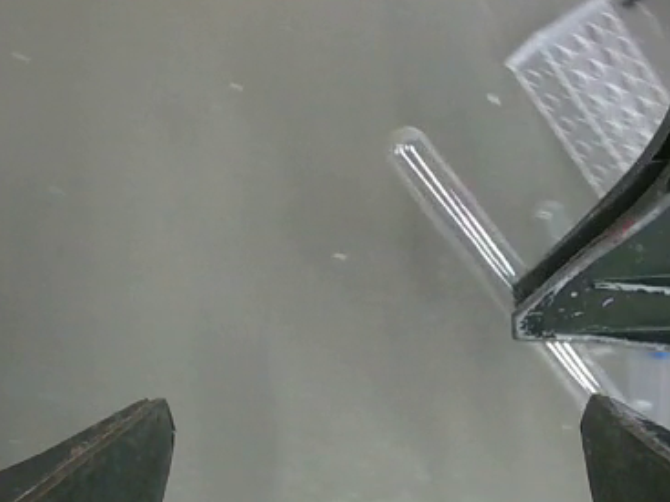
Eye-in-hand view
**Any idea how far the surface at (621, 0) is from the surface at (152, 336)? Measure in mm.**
Roughly 426 mm.

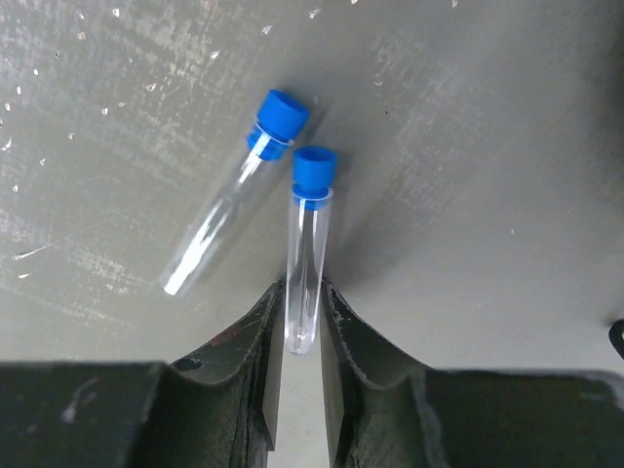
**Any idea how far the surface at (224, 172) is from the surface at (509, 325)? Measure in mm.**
Roughly 134 mm.

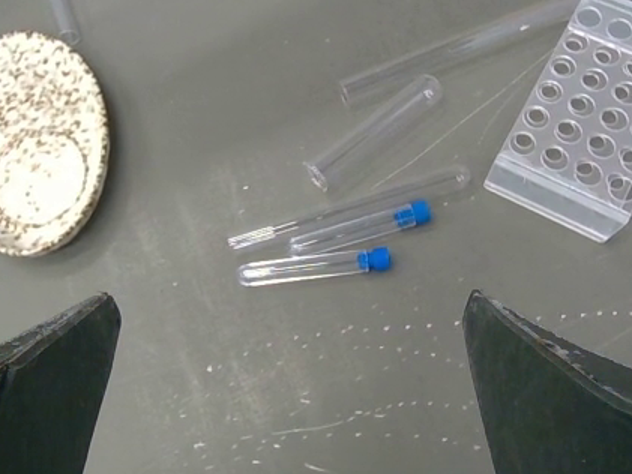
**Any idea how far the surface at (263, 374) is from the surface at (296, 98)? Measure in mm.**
Roughly 176 mm.

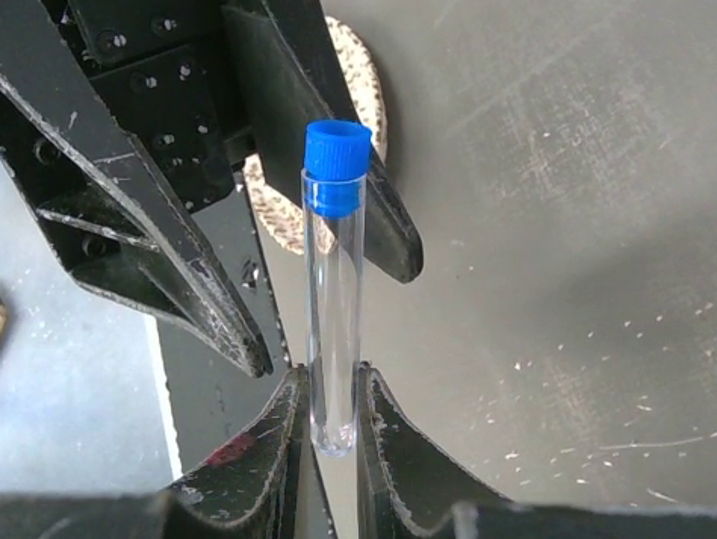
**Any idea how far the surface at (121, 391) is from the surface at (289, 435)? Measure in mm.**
Roughly 412 mm.

